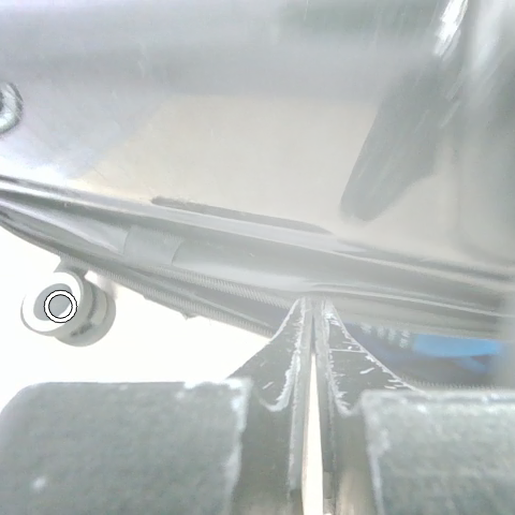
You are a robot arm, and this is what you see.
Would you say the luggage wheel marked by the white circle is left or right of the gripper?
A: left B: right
A
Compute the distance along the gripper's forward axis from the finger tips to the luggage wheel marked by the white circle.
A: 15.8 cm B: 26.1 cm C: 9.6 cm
C
